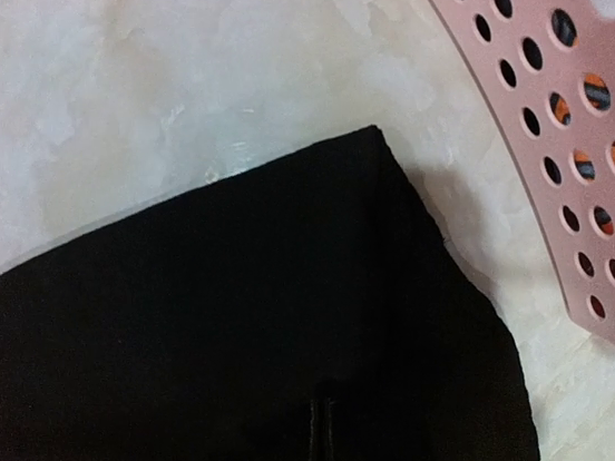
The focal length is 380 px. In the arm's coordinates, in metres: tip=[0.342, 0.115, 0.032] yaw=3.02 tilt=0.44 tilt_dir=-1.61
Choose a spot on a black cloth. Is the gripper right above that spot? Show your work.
Black cloth: pixel (275, 330)
Spot straight below the gripper: (322, 387)
Offset right in the image ~ -0.014 m
Offset up in the image ~ 0.019 m
Image right, in the arm's axes = (cos(yaw), sin(yaw)) = (cos(3.02), sin(3.02)) = (-0.993, 0.121)
Image up, in the arm's axes = (-sin(yaw), cos(yaw)) = (-0.121, -0.993)
Move = offset right * image right + offset up * image up = -0.014 * (-0.993, 0.121) + 0.019 * (-0.121, -0.993) = (0.012, -0.021) m
New position = tip + move = (0.342, 0.115) + (0.012, -0.021) = (0.354, 0.094) m
Distance to move = sqrt(0.012**2 + (-0.021)**2) = 0.024 m
Lined up (within 0.02 m)? 0.024 >= 0.02, so no
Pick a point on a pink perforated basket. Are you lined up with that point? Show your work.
Pink perforated basket: pixel (607, 257)
Spot straight below the gripper: (322, 387)
Offset right in the image ~ 0.076 m
Offset up in the image ~ 0.041 m
Image right, in the arm's axes = (cos(yaw), sin(yaw)) = (cos(3.02), sin(3.02)) = (-0.993, 0.121)
Image up, in the arm's axes = (-sin(yaw), cos(yaw)) = (-0.121, -0.993)
Move = offset right * image right + offset up * image up = 0.076 * (-0.993, 0.121) + 0.041 * (-0.121, -0.993) = (-0.080, -0.032) m
New position = tip + move = (0.342, 0.115) + (-0.080, -0.032) = (0.262, 0.083) m
Distance to move = sqrt((-0.080)**2 + (-0.032)**2) = 0.086 m
Lined up (within 0.02 m)? 0.086 >= 0.02, so no
